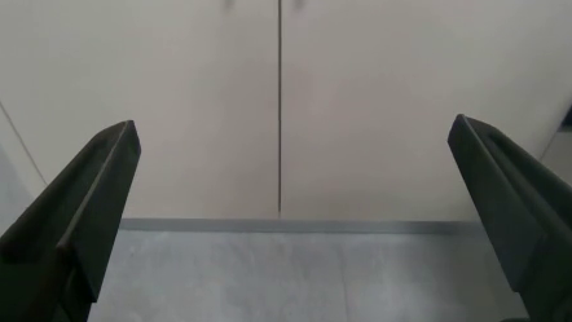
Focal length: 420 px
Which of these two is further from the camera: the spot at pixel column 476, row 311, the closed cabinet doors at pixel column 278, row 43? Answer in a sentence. Comparing the spot at pixel column 476, row 311 with the closed cabinet doors at pixel column 278, row 43, the object at greater depth is the spot at pixel column 476, row 311.
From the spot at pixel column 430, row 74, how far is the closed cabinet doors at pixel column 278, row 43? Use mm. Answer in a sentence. A string stretched from the spot at pixel column 430, row 74 to the closed cabinet doors at pixel column 278, row 43 would measure 201 mm.
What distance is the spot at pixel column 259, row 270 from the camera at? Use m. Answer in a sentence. The camera sees the spot at pixel column 259, row 270 at a depth of 0.805 m.
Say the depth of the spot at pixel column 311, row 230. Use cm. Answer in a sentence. Seen from the camera, the spot at pixel column 311, row 230 lies at a depth of 84.6 cm.
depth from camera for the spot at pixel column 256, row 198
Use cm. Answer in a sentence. The camera is separated from the spot at pixel column 256, row 198 by 72.4 cm.
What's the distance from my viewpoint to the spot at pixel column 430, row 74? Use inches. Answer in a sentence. In camera coordinates, the spot at pixel column 430, row 74 has a depth of 21.3 in.
